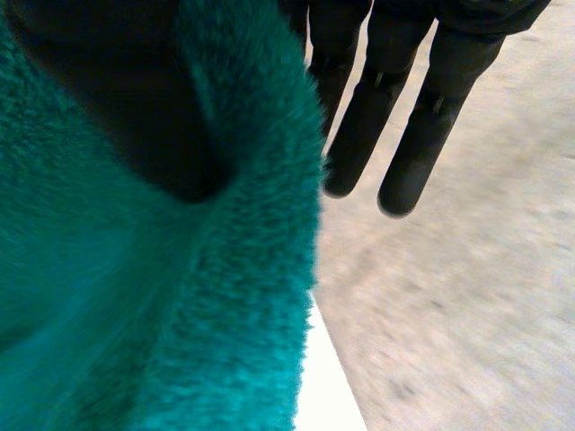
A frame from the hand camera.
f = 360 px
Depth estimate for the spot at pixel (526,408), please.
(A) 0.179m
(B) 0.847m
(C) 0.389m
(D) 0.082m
(C)

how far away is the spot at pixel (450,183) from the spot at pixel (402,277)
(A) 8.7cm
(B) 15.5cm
(B)

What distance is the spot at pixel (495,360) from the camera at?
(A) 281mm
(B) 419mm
(B)

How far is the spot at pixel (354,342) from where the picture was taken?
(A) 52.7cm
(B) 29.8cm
(A)

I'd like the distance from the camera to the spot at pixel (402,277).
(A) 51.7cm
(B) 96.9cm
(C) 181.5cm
(A)

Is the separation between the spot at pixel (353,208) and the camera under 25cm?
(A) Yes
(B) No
(B)

